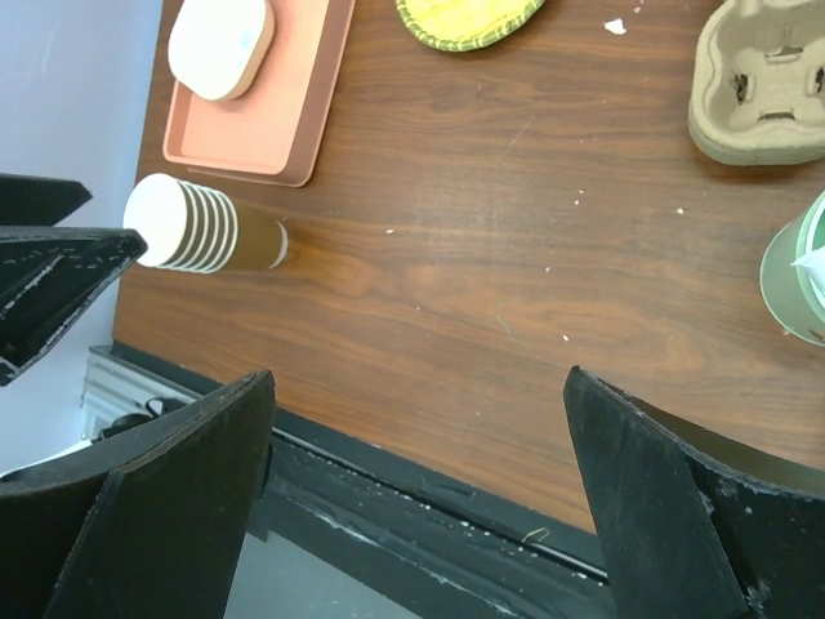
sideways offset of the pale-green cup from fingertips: right: 21.6 cm
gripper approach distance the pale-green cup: 10.7 cm
